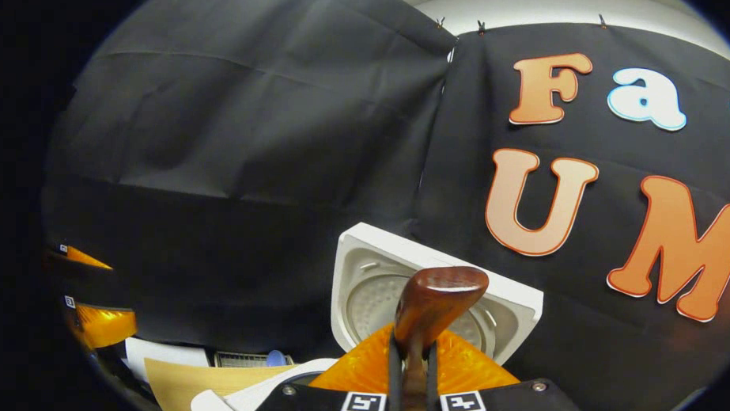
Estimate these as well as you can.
What's the camera's distance to the lid at (376, 294)? Tell me briefly. -> Roughly 29.0 cm.
What's the distance from my viewpoint to the surface at (593, 78)? Tell me briefly. -> Depth: 38.9 cm.
The surface at (279, 176) and the surface at (278, 332): which one is nearer to the camera? Tell me briefly. -> The surface at (279, 176) is in front.
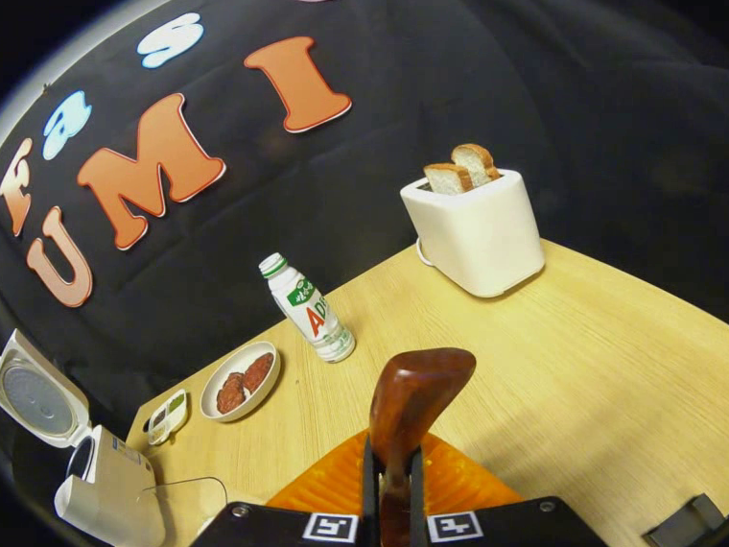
What's the camera's distance to the table at (618, 376)? Tell me briefly. -> Roughly 19.8 cm.
What's the distance from my viewpoint to the surface at (529, 165)? Tell me briefly. -> Depth: 71.1 cm.
The surface at (452, 316) and the surface at (395, 221): which one is nearer to the camera? Tell me briefly. -> The surface at (452, 316) is in front.
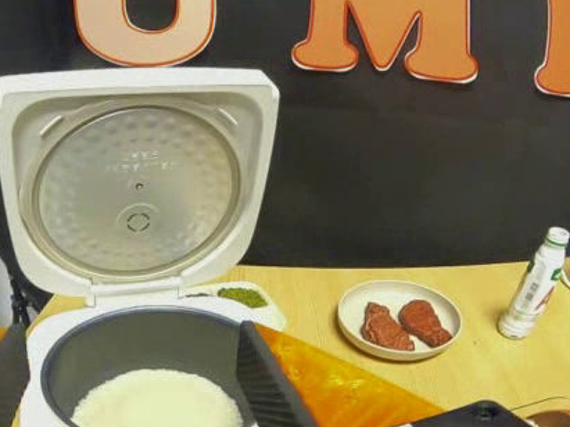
What's the camera's distance to the surface at (476, 165)? Tell me briefly. -> Roughly 78.0 cm.
What's the distance from my viewpoint to the surface at (121, 132)? Tell me briefly. -> Depth: 32.5 cm.
The surface at (436, 254) and the surface at (180, 387): which one is nearer to the camera? Tell me briefly. -> The surface at (180, 387) is in front.
